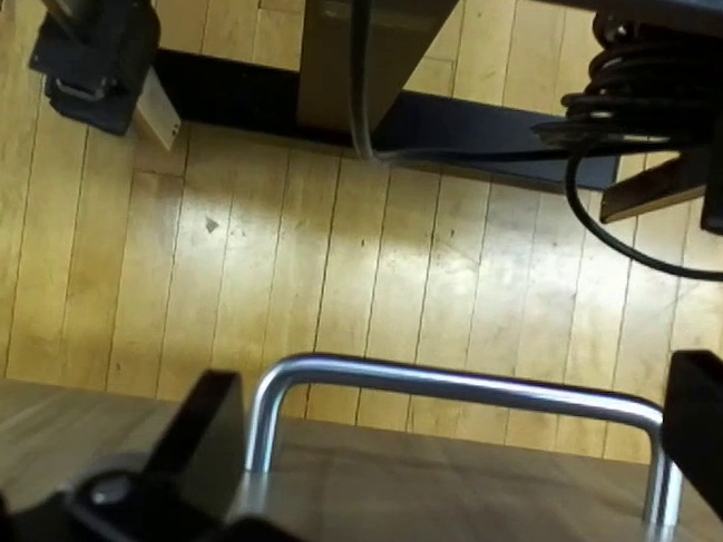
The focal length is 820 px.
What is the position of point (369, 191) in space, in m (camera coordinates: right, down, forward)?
(0.008, -0.094, 0.983)

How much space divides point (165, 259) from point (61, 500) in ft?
2.77

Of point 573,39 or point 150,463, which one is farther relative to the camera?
point 573,39

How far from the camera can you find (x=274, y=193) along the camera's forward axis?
0.96 metres

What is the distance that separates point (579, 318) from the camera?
1008mm

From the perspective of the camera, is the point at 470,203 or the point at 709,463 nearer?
the point at 709,463

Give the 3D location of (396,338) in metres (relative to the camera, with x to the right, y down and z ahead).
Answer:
(0.040, 0.081, 0.971)

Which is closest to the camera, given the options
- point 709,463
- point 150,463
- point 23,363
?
point 150,463

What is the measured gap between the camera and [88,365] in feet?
3.02

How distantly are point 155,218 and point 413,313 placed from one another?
324 mm

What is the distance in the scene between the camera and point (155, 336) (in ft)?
3.06

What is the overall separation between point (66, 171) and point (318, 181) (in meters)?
0.29

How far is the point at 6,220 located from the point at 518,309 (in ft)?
2.00

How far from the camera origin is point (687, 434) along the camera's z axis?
0.16m

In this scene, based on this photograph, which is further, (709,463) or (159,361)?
(159,361)

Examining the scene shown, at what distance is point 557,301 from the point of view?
3.300 ft

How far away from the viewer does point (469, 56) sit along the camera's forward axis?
0.96 m

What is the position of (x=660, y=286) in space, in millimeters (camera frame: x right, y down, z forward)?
(360, 20, 1027)

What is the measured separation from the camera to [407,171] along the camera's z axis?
99.4 cm

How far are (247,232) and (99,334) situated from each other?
21.0cm

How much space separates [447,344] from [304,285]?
18.4 cm

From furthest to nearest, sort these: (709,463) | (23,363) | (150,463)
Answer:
(23,363), (709,463), (150,463)

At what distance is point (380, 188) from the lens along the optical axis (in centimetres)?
98.6
